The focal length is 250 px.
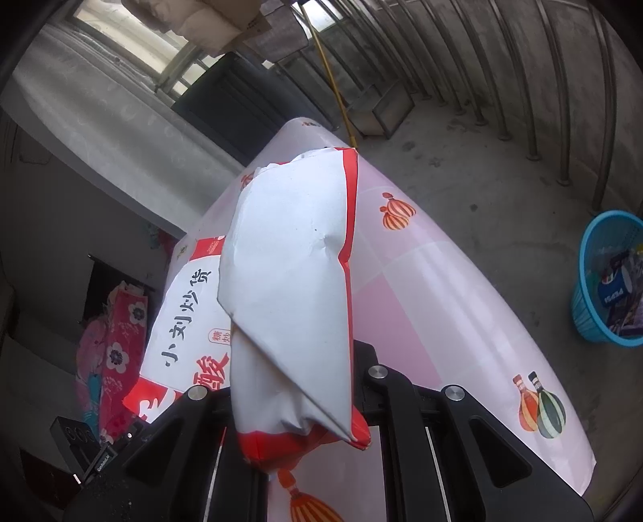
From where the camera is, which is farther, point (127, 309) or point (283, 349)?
point (127, 309)

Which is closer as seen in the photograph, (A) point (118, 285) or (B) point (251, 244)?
(B) point (251, 244)

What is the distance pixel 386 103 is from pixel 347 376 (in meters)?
1.259

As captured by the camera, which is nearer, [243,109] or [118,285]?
[243,109]

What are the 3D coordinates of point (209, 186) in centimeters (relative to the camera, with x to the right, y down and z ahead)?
(-47.0, -30.7, 86.6)

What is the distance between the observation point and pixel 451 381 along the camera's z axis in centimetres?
12.7

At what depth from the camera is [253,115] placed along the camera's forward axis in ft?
2.663

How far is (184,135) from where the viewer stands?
73.6 cm

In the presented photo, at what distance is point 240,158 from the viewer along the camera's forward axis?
0.934 metres

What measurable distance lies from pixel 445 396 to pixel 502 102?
997 mm

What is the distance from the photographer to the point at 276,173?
9.1cm

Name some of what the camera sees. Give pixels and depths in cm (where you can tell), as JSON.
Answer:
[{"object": "blue plastic basket", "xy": [595, 317]}, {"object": "concrete floor", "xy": [462, 169], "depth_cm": 74.2}]

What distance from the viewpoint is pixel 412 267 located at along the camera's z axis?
183 mm

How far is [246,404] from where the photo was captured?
0.064 meters

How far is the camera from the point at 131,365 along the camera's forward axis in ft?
4.826

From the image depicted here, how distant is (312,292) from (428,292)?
0.398 ft

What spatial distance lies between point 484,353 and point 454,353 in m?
0.020

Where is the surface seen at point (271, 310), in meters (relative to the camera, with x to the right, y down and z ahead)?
(-0.017, 0.013, 0.070)
